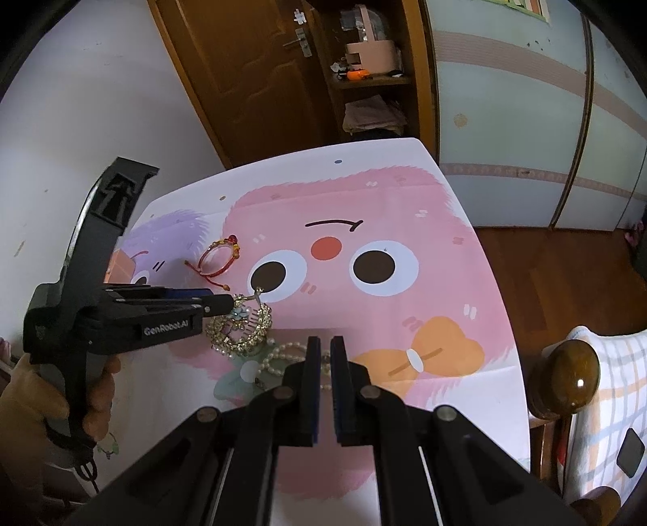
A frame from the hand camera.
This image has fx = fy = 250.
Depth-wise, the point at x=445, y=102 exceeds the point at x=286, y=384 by 51.6 cm.
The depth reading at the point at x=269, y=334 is 22.2 cm.
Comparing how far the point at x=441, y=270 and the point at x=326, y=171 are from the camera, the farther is the point at x=326, y=171.
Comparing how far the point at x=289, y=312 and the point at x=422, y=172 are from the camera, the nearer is the point at x=289, y=312.
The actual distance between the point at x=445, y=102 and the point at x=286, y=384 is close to 92.7 cm.
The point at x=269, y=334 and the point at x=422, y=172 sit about 30.4 cm from each other.
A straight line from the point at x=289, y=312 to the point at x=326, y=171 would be 25.2 cm long.
